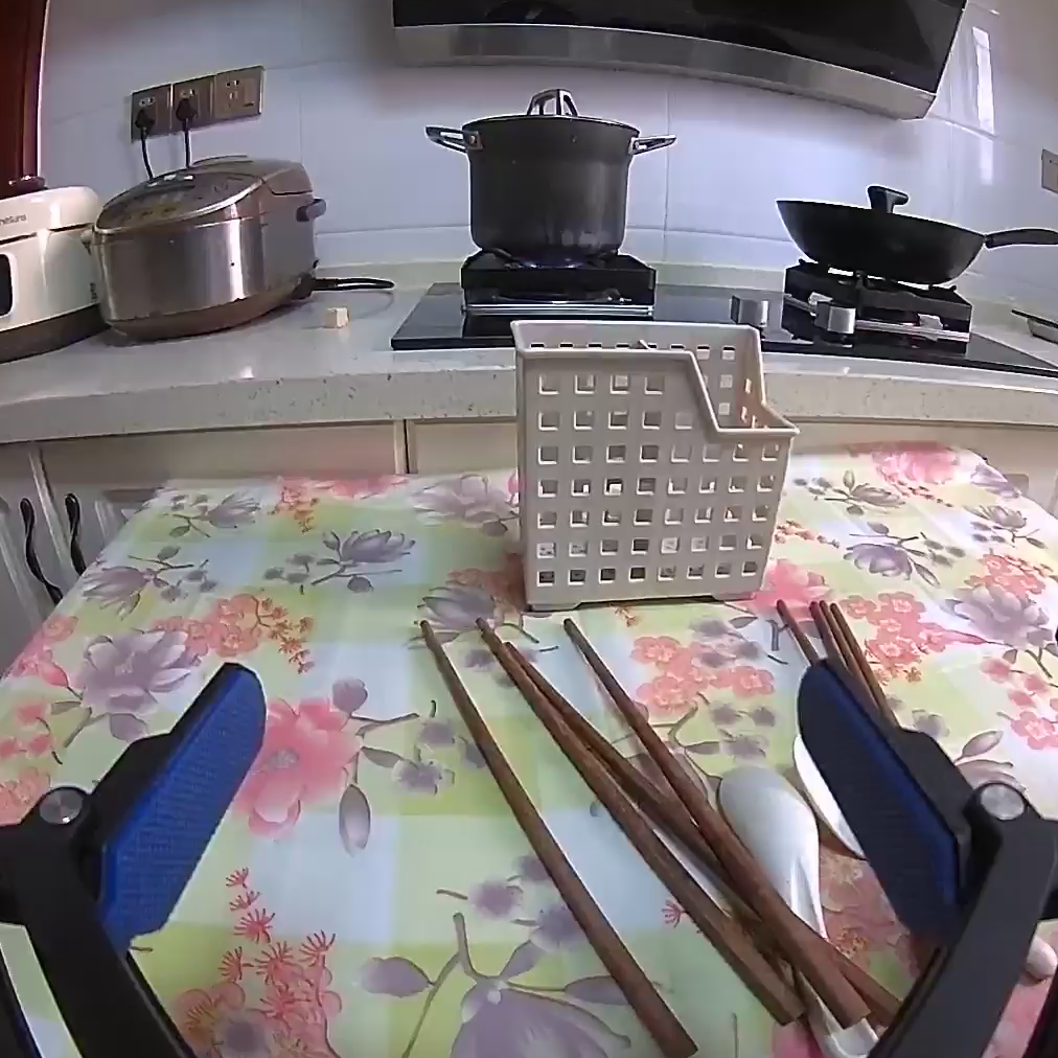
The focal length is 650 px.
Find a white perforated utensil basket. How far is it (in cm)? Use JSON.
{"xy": [653, 454], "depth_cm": 32.5}
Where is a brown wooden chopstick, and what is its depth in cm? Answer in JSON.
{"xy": [637, 987], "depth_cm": 15.8}
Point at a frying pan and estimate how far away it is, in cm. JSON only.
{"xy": [875, 242], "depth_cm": 67.1}
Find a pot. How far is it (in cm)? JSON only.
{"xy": [549, 175], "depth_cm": 63.8}
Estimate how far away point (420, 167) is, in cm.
94.8
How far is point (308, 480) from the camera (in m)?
0.517
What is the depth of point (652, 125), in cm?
93.9
